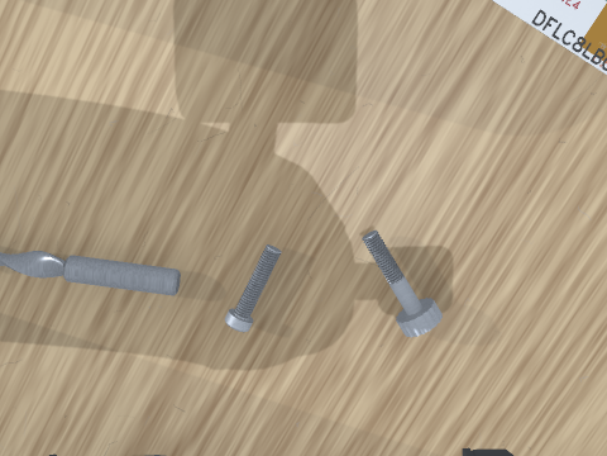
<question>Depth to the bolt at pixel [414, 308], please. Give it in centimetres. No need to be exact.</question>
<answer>Approximately 21cm.</answer>
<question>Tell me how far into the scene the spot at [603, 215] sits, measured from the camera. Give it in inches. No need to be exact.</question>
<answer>It's roughly 8in from the lens.</answer>
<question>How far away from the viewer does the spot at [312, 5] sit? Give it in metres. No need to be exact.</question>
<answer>Roughly 0.20m.</answer>
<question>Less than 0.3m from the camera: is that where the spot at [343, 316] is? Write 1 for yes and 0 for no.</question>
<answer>1</answer>
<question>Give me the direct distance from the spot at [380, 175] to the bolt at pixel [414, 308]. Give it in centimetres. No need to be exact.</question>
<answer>That's roughly 5cm.</answer>
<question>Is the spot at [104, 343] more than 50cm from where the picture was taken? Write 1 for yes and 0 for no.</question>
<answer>0</answer>
